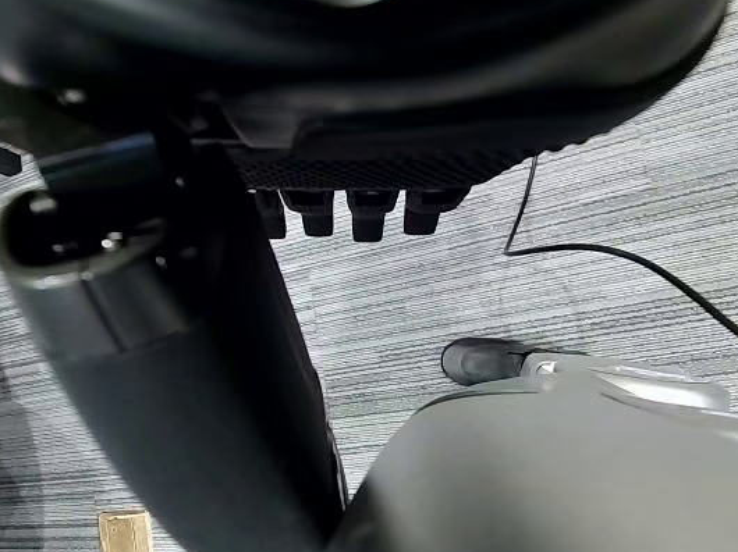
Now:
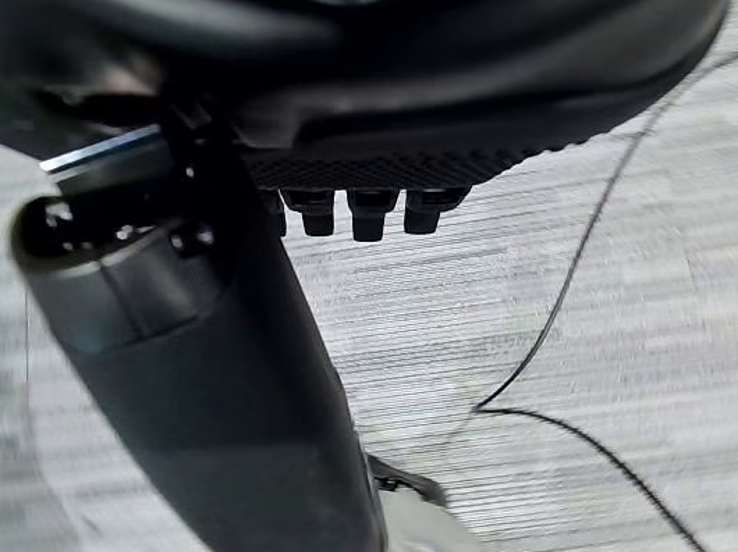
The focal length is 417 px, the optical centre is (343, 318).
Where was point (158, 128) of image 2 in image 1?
on the gripper
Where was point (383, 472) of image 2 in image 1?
hidden
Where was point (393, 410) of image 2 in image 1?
[327, 295]
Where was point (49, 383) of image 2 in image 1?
hidden
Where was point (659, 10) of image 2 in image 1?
on the gripper
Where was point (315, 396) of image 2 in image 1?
on the gripper
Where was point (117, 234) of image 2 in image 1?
on the gripper
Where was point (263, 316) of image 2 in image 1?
on the gripper
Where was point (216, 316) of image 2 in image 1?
on the gripper
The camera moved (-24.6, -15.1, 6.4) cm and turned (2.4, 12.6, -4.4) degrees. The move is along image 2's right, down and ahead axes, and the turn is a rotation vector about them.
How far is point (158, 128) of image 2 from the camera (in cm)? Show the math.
Same point in image 1: it moves with the camera, so can't triangulate
Depth by eye ≈ 5.6 cm
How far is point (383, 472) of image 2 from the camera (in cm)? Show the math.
Same point in image 1: hidden, so can't triangulate
Depth by eye ≈ 58.6 cm
